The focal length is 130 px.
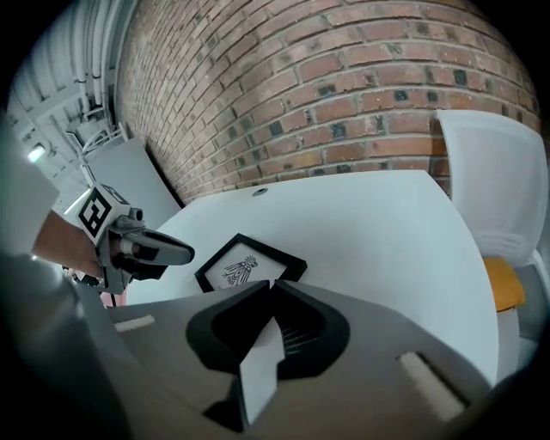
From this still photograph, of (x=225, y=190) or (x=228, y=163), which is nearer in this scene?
(x=228, y=163)

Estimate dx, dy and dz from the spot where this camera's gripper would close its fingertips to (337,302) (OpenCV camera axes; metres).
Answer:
(0.047, -0.001, -0.038)

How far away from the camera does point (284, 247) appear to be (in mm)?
198

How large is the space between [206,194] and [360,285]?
0.923 metres

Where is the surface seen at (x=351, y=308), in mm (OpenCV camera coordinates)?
(45, 52, 60)

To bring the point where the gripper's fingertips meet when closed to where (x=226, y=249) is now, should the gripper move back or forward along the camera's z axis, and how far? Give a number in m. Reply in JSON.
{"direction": "forward", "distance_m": 0.121}

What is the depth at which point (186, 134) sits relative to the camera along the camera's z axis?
0.536 m

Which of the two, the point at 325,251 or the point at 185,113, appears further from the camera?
the point at 185,113

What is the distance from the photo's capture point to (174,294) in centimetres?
19.8

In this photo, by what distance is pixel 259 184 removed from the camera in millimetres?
543

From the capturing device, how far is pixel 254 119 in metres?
0.361

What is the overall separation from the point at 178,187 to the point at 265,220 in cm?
115.3

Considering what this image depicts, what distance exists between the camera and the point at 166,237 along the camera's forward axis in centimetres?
18.5

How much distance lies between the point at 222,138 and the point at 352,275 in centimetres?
60.6

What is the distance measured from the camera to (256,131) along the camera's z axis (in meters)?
0.390

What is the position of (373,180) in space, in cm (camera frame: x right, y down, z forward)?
(22.7, -8.8, 24.6)

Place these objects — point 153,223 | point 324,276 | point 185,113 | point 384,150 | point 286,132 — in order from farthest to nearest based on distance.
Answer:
point 153,223 > point 185,113 > point 286,132 > point 384,150 > point 324,276

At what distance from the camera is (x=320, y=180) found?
342mm

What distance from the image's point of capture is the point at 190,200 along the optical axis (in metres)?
1.041

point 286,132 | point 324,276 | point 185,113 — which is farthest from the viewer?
point 185,113

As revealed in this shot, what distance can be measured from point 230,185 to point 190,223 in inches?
10.66

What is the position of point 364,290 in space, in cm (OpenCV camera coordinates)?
(9.2, 7.3, 10.5)

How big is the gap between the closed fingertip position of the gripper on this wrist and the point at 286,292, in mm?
26

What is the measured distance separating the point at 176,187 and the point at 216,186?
66.9 centimetres

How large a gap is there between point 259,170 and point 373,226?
1.439 ft

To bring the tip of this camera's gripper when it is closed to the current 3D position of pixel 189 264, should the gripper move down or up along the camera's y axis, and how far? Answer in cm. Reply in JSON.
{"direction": "down", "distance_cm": 5.3}

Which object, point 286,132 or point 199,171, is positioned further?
point 199,171
